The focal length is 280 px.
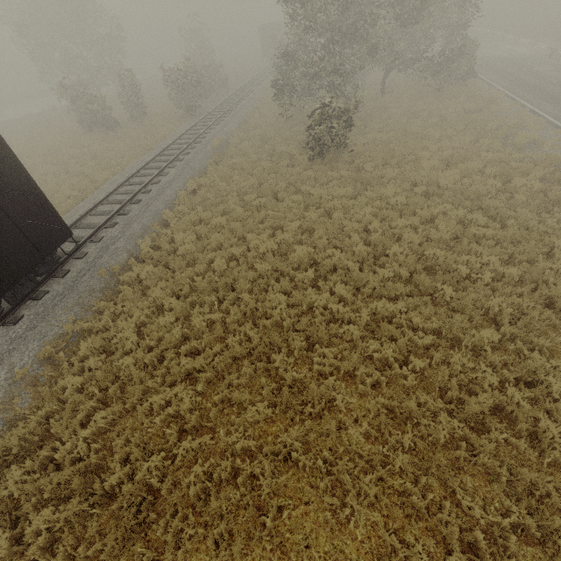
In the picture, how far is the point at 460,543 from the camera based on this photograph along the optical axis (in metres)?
4.58

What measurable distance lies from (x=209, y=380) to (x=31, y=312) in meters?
6.31

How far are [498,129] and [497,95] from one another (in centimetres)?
740

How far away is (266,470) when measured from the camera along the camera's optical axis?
5184 millimetres

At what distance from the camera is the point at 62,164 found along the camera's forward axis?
65.8ft

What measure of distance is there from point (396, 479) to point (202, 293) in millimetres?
7003

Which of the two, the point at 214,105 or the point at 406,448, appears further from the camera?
the point at 214,105

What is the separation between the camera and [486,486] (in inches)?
199

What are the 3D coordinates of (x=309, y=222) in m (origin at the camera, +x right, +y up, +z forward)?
(1.17, 2.32, 11.16)

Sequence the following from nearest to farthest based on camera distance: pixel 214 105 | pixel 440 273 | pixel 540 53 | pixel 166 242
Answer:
pixel 440 273
pixel 166 242
pixel 214 105
pixel 540 53

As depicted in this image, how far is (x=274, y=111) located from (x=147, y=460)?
26400 mm

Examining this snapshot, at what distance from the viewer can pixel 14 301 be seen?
8.44 meters

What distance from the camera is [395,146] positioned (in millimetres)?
16000

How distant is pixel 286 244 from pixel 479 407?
7.27m

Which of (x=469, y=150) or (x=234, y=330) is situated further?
(x=469, y=150)

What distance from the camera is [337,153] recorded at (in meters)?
15.6

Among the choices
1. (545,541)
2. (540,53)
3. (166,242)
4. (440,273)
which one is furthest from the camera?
(540,53)

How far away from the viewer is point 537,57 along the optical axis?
2900 centimetres

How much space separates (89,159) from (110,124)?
723 cm

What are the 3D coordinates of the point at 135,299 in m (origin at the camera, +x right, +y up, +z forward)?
(-4.76, -0.62, 9.20)

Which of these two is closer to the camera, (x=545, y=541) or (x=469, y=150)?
(x=545, y=541)

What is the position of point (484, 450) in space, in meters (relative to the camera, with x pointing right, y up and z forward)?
(3.76, -3.13, 5.18)
